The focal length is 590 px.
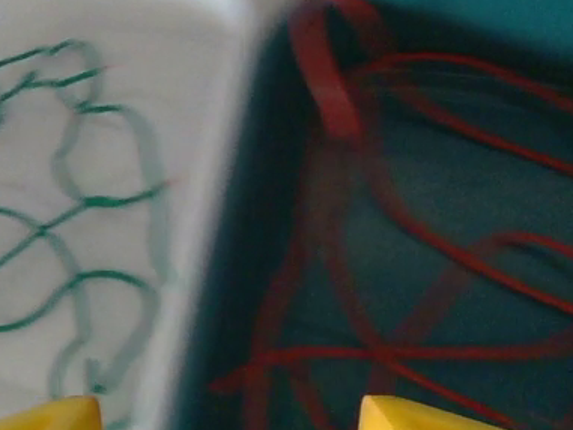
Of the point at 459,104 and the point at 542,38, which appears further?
the point at 459,104

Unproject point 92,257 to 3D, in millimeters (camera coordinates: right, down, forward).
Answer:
(-91, 20, 271)

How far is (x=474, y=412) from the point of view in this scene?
23.7cm

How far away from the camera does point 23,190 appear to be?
283mm

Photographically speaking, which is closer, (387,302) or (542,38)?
(542,38)

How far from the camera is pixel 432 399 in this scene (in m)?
0.240

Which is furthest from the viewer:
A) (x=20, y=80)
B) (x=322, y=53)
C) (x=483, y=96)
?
(x=20, y=80)

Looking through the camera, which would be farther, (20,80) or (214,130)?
(20,80)

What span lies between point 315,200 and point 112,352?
113 mm

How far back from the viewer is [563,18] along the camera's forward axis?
0.687 ft

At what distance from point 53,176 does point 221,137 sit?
0.088m

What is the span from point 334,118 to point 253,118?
30 millimetres

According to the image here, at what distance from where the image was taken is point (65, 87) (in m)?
0.291

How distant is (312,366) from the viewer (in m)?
0.248

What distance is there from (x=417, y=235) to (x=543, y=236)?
0.049m

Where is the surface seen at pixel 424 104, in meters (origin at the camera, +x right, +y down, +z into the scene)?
(0.059, -0.048, 0.261)

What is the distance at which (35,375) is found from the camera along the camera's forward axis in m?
0.263

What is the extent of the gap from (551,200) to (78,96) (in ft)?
0.726

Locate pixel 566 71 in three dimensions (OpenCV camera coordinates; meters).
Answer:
(0.106, -0.055, 0.234)

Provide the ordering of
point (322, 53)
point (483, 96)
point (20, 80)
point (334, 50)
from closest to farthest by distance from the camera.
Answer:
1. point (322, 53)
2. point (334, 50)
3. point (483, 96)
4. point (20, 80)

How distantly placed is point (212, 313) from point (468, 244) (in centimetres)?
11.2

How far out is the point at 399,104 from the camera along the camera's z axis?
262 millimetres

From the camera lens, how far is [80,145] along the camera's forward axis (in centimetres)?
28.4
